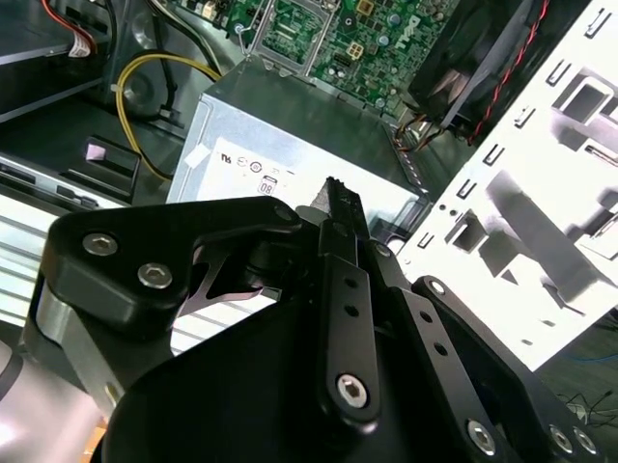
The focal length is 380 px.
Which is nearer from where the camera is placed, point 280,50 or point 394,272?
point 394,272

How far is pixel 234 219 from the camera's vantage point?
105mm

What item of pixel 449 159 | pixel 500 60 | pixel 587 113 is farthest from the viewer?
pixel 587 113

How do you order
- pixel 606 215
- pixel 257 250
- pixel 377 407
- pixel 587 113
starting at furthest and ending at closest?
pixel 606 215 > pixel 587 113 > pixel 257 250 > pixel 377 407

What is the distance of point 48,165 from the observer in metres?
0.22

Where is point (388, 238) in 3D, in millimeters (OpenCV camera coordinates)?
(48, 6, 226)

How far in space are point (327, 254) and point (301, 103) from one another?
18.9 centimetres

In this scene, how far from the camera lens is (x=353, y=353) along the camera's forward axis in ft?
0.23

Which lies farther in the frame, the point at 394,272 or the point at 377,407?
the point at 394,272

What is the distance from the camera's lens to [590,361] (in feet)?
5.84

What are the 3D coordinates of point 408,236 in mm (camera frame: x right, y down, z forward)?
(60, 5, 226)

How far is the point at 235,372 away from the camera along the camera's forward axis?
0.226 ft

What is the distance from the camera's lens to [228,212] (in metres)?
0.11

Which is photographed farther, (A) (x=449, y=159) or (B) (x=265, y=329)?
(A) (x=449, y=159)

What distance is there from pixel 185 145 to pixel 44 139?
0.11 metres

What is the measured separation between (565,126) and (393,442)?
38.2 cm

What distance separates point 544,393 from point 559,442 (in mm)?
14

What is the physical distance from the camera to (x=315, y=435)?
6.2 centimetres

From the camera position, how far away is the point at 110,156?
0.22 meters

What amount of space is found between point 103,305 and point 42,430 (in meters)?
0.43

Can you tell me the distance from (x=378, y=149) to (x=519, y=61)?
4.04 inches

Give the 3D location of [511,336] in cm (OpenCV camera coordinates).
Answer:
(27.0, 14.3, 50.4)

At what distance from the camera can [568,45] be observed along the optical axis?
0.17m
